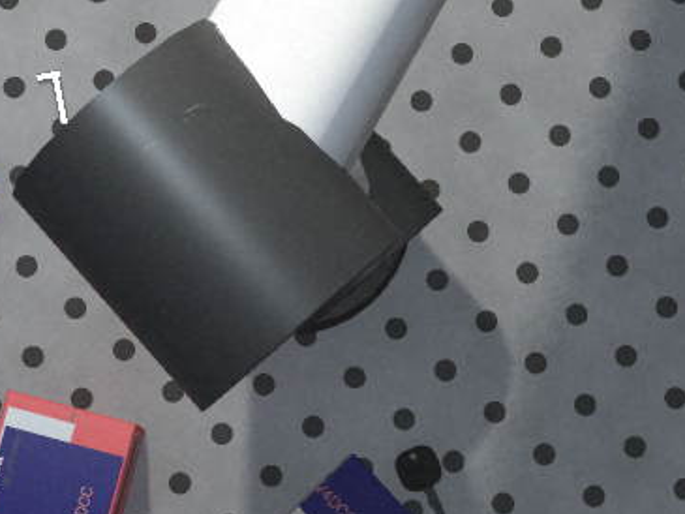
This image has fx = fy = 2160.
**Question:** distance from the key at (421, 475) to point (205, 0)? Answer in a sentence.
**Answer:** The distance from the key at (421, 475) to point (205, 0) is 0.32 meters.

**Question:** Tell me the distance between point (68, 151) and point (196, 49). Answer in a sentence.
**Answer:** The segment joining point (68, 151) and point (196, 49) has a length of 0.06 meters.

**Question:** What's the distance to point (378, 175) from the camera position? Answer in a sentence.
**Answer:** The range from the camera to point (378, 175) is 1.14 meters.

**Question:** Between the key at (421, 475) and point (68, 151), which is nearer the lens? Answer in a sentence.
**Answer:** Comparing point (68, 151) with the key at (421, 475), the nearer to the camera is point (68, 151).

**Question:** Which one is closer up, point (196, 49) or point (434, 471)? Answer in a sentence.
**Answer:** When point (196, 49) and point (434, 471) are compared by distance to the camera, the closer is point (196, 49).

